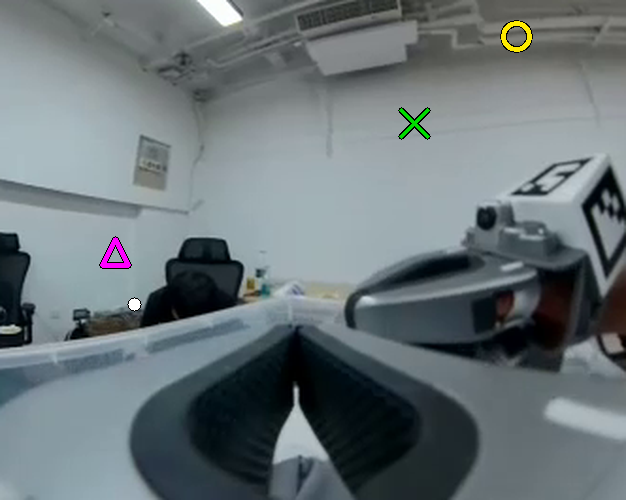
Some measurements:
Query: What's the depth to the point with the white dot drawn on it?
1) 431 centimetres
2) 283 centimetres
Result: 2) 283 centimetres
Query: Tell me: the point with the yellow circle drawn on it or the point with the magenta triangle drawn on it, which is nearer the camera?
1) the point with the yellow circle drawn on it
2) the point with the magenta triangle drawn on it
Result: 1) the point with the yellow circle drawn on it
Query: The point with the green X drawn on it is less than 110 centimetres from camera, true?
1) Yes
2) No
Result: 2) No
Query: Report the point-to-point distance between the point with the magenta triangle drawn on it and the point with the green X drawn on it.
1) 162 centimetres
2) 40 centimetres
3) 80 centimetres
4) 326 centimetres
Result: 4) 326 centimetres
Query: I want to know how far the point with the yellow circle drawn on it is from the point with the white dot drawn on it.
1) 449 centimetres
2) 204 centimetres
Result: 1) 449 centimetres
